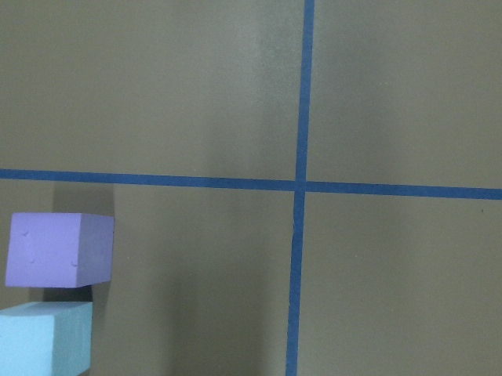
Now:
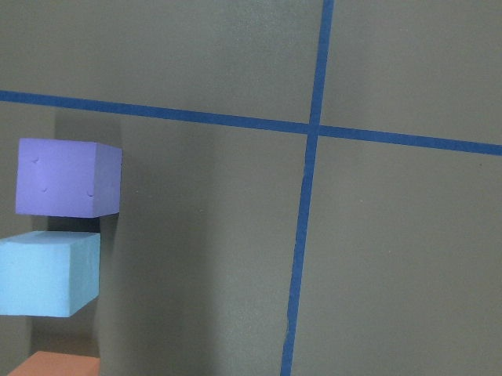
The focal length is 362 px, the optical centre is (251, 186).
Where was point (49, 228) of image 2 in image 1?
[43, 299]
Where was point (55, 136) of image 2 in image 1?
[49, 209]
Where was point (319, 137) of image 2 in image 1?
[307, 193]
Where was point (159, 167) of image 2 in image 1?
[150, 232]
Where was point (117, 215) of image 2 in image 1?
[109, 283]
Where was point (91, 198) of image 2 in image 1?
[75, 268]
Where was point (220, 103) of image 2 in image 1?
[207, 167]
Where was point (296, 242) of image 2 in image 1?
[291, 304]
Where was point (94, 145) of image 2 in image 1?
[79, 215]
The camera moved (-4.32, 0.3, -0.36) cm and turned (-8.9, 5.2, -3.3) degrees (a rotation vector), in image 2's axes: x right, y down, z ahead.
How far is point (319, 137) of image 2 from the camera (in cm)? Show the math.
Same point in image 1: (307, 193)
Lens distortion: small
Corrected for the turn = (307, 193) rotated by (8.9, -5.2, 3.3) degrees = (275, 139)
Parallax in x = 275 - 319 = -44 px
Pixels from centre = 275 - 251 = 24 px
Depth = (focal length * move right - pixels from centre * move ahead) / parallax = (362 * (-4.32) - 24 * (-0.36)) / (-44) = (-1563.84 - (-8.64)) / (-44) = -1555.2 / (-44) = 35.3 cm
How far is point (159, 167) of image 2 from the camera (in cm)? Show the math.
Same point in image 1: (150, 232)
Lens distortion: small
Corrected for the turn = (150, 232) rotated by (8.9, -5.2, 3.3) degrees = (113, 169)
Parallax in x = 113 - 159 = -46 px
Pixels from centre = 113 - 251 = -138 px
Depth = (focal length * move right - pixels from centre * move ahead) / parallax = (362 * (-4.32) - (-138) * (-0.36)) / (-46) = (-1563.84 - 49.68) / (-46) = -1613.52 / (-46) = 35.1 cm
